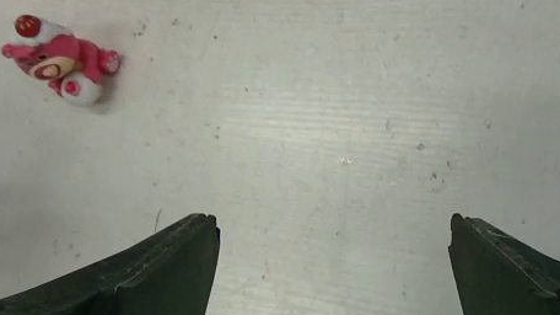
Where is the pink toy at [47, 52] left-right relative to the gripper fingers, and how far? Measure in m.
Should be 0.16 m left.
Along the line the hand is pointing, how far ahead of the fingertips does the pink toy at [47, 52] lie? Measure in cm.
About 13 cm along the axis.
